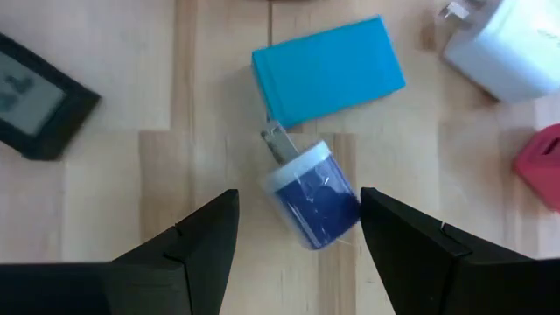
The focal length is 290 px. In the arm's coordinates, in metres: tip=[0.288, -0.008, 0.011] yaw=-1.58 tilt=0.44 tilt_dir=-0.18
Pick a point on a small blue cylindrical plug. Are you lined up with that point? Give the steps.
Small blue cylindrical plug: pixel (312, 197)
Going straight down, the gripper lands at: (304, 204)
Gap right in the image: about 0.003 m
Gap up in the image: about 0.003 m
Image right, in the arm's axes = (cos(yaw), sin(yaw)) = (cos(-1.58), sin(-1.58)) = (-0.009, -1.000)
Image up, in the arm's axes = (-sin(yaw), cos(yaw)) = (1.000, -0.009)
Move = gap right * image right + gap up * image up = 0.003 * (-0.009, -1.000) + 0.003 * (1.000, -0.009) = (0.003, -0.003) m
New position = tip + move = (0.288, -0.008) + (0.003, -0.003) = (0.291, -0.011) m
Distance to move = sqrt(0.003^2 + (-0.003)^2) = 0.004 m
Lined up (within 0.02 m)? 0.004 < 0.02, so yes
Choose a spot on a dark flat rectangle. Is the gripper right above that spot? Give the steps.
Dark flat rectangle: pixel (39, 99)
Going straight down, the gripper lands at: (304, 204)
Gap right in the image: about -0.107 m
Gap up in the image: about 0.042 m
Image right, in the arm's axes = (cos(yaw), sin(yaw)) = (cos(-1.58), sin(-1.58)) = (-0.009, -1.000)
Image up, in the arm's axes = (-sin(yaw), cos(yaw)) = (1.000, -0.009)
Move = gap right * image right + gap up * image up = -0.107 * (-0.009, -1.000) + 0.042 * (1.000, -0.009) = (0.043, 0.107) m
New position = tip + move = (0.288, -0.008) + (0.043, 0.107) = (0.331, 0.099) m
Distance to move = sqrt(0.043^2 + 0.107^2) = 0.115 m
Lined up (within 0.02 m)? 0.115 >= 0.02, so no
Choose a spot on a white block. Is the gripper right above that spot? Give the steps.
White block: pixel (508, 48)
Going straight down, the gripper lands at: (304, 204)
Gap right in the image: about 0.094 m
Gap up in the image: about 0.070 m
Image right, in the arm's axes = (cos(yaw), sin(yaw)) = (cos(-1.58), sin(-1.58)) = (-0.009, -1.000)
Image up, in the arm's axes = (-sin(yaw), cos(yaw)) = (1.000, -0.009)
Move = gap right * image right + gap up * image up = 0.094 * (-0.009, -1.000) + 0.070 * (1.000, -0.009) = (0.069, -0.095) m
New position = tip + move = (0.288, -0.008) + (0.069, -0.095) = (0.357, -0.103) m
Distance to move = sqrt(0.069^2 + (-0.095)^2) = 0.117 m
Lined up (within 0.02 m)? 0.117 >= 0.02, so no
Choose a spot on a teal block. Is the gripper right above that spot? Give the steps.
Teal block: pixel (328, 67)
Going straight down, the gripper lands at: (304, 204)
Gap right in the image: about 0.013 m
Gap up in the image: about 0.060 m
Image right, in the arm's axes = (cos(yaw), sin(yaw)) = (cos(-1.58), sin(-1.58)) = (-0.009, -1.000)
Image up, in the arm's axes = (-sin(yaw), cos(yaw)) = (1.000, -0.009)
Move = gap right * image right + gap up * image up = 0.013 * (-0.009, -1.000) + 0.060 * (1.000, -0.009) = (0.060, -0.014) m
New position = tip + move = (0.288, -0.008) + (0.060, -0.014) = (0.348, -0.022) m
Distance to move = sqrt(0.060^2 + (-0.014)^2) = 0.062 m
Lined up (within 0.02 m)? 0.062 >= 0.02, so no
